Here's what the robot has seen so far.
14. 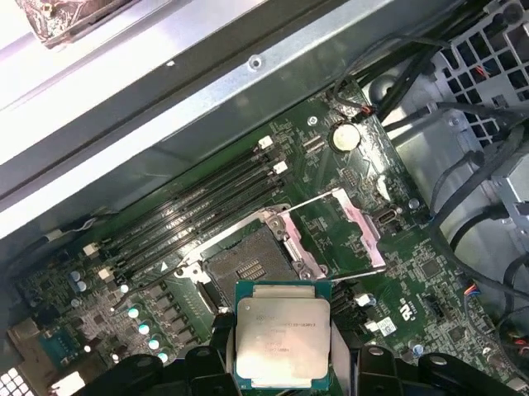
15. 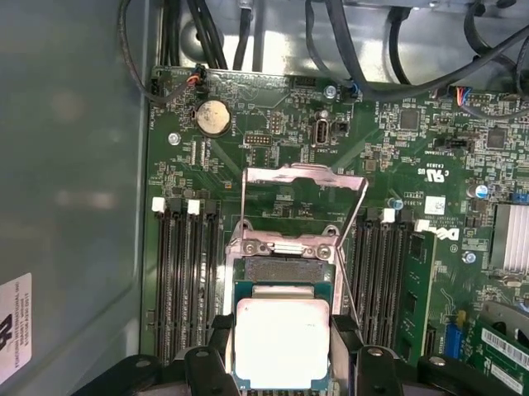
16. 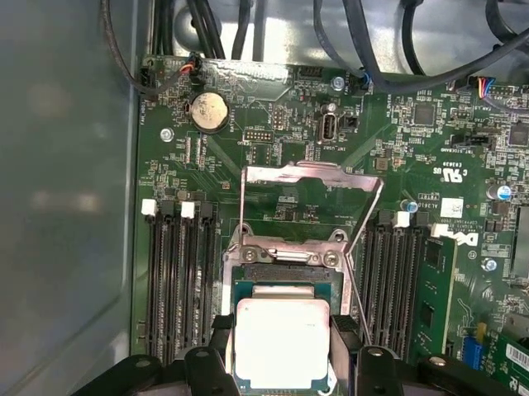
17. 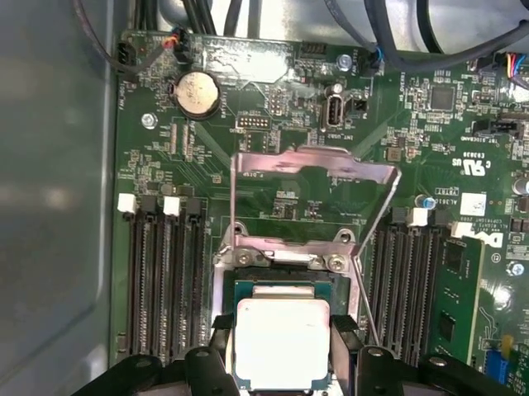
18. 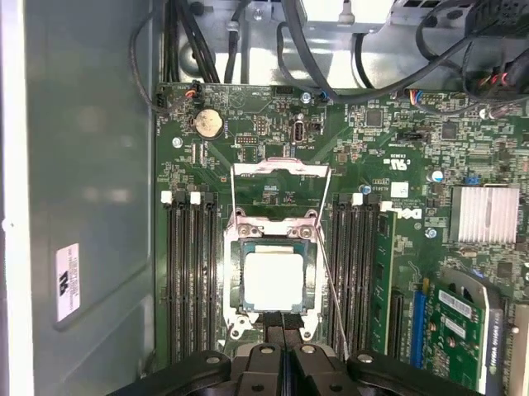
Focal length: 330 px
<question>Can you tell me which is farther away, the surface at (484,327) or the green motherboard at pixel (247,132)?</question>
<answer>The green motherboard at pixel (247,132) is the farther one.</answer>
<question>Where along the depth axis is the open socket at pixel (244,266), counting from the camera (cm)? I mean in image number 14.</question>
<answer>Approximately 25.3 cm.</answer>
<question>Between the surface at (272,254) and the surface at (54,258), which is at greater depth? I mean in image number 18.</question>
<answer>Looks like the surface at (272,254).</answer>
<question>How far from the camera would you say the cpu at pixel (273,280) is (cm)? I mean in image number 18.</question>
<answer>Maybe 24.7 cm.</answer>
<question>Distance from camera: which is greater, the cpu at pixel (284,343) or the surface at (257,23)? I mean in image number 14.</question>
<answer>I'd go with the cpu at pixel (284,343).</answer>
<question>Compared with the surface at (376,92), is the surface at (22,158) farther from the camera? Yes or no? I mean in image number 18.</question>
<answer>no</answer>
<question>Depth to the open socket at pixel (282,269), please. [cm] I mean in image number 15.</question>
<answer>That's 17.5 cm.</answer>
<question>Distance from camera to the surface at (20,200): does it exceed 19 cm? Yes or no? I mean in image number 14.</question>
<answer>no</answer>
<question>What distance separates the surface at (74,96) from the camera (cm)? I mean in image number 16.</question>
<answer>Depth: 12.2 cm.</answer>
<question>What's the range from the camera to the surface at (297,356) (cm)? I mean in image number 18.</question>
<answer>Somewhere near 10.9 cm.</answer>
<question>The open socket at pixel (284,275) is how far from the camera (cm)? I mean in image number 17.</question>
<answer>Looks like 15.6 cm.</answer>
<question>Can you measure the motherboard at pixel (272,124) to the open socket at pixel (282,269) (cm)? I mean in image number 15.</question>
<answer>~9.1 cm</answer>
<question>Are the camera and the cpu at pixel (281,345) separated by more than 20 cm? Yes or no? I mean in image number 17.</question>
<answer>no</answer>
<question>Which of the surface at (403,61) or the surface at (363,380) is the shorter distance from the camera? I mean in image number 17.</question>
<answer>The surface at (363,380) sits closer.</answer>
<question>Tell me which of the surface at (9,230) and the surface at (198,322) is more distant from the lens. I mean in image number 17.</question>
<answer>The surface at (198,322) is farther.</answer>
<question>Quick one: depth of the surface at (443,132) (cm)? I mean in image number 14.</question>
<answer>It's roughly 26.6 cm from the lens.</answer>
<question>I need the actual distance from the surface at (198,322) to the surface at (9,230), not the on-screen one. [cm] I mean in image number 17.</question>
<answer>It comes to 10.0 cm.</answer>
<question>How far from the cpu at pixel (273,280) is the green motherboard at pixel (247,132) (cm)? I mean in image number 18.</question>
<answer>About 11.4 cm apart.</answer>
